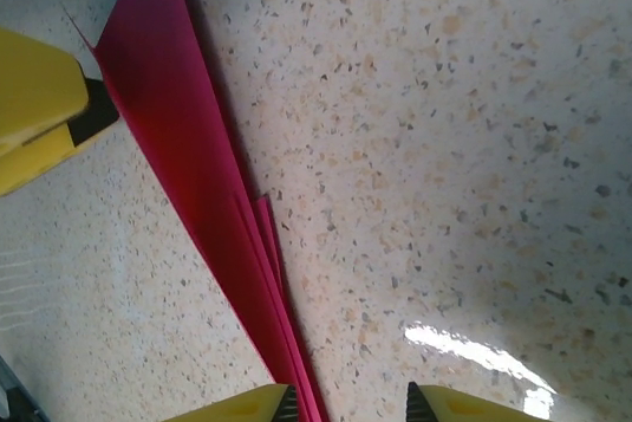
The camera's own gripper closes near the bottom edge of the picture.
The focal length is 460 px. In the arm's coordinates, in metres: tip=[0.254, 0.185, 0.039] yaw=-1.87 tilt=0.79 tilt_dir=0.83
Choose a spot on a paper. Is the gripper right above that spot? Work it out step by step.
Paper: at (156, 77)
Where the gripper would land: (439, 356)
Gap right in the image ≈ -0.129 m
Gap up in the image ≈ 0.085 m
Image right, in the arm's axes = (cos(yaw), sin(yaw)) = (cos(-1.87), sin(-1.87)) = (-0.295, -0.956)
Image up, in the arm's axes = (-sin(yaw), cos(yaw)) = (0.956, -0.295)
Move = gap right × image right + gap up × image up = -0.129 × (-0.295, -0.956) + 0.085 × (0.956, -0.295) = (0.119, 0.098) m
New position = tip + move = (0.254, 0.185) + (0.119, 0.098) = (0.373, 0.283) m
Length of the move = √(0.119² + 0.098²) = 0.154 m
Lined up (within 0.02 m)? 0.154 ≥ 0.02, so no
